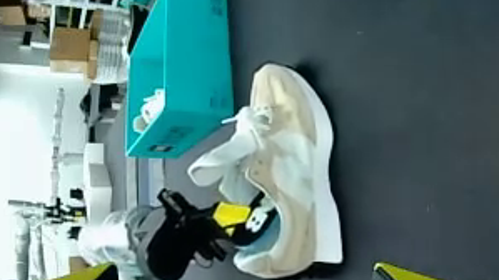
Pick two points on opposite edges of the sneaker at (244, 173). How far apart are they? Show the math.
Actual span ≈ 16.2 cm
Edges: (191, 178), (327, 167)
Span in pixels = √((327 − 191)² + (178 − 167)²) = 136 px
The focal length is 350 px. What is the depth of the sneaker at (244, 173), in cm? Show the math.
Depth = focal length × actual span ÷ span in pixels = 350 × 16.2 ÷ 136 = 41.7 cm
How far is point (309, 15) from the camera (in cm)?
48.0
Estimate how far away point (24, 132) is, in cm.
427.0
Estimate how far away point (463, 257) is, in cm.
26.2
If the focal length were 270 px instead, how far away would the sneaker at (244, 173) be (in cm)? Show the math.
Depth = focal length × actual span ÷ span in pixels = 270 × 16.2 ÷ 136 = 32.2 cm
